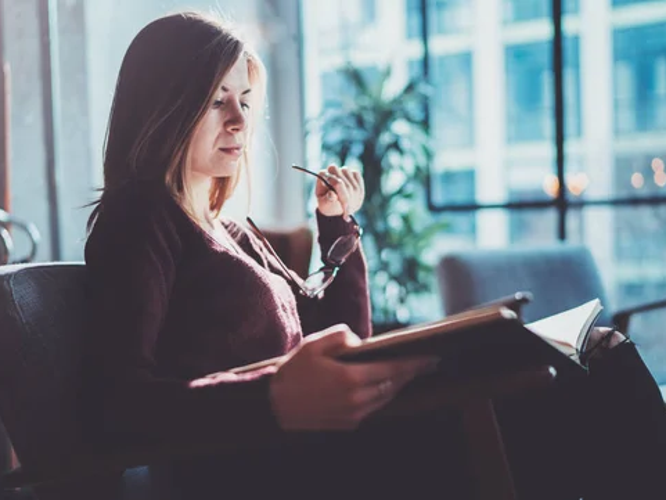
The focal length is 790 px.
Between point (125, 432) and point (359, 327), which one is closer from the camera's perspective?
point (125, 432)

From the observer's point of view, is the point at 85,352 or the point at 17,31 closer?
the point at 85,352

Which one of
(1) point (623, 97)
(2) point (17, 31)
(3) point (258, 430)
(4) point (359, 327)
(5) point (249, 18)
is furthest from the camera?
(1) point (623, 97)

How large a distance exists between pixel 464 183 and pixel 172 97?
11.6 ft

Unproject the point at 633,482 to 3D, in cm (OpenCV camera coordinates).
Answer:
(42, 33, 112)

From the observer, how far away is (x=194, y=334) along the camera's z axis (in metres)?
1.12

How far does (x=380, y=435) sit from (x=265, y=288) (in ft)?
0.99

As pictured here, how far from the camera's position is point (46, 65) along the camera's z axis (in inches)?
90.5

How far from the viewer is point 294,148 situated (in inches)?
165

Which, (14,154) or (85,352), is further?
(14,154)

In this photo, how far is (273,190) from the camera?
4132 mm

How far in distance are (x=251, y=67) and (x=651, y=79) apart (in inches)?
135

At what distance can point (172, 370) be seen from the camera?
3.60ft

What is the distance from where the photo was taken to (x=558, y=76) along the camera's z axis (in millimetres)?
3641

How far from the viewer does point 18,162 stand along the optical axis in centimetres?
231

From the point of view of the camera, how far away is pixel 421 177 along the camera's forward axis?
3.70 m

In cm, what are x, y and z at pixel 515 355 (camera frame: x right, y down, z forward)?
(20, 12, 87)

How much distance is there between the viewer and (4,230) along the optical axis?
79.3 inches

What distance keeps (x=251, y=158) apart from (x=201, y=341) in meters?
0.51

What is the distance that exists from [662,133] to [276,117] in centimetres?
201

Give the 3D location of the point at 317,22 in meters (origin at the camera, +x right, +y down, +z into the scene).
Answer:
(-0.08, -1.22, 4.25)

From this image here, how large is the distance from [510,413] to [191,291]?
509 mm

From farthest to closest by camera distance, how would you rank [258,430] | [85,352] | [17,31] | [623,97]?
[623,97], [17,31], [85,352], [258,430]
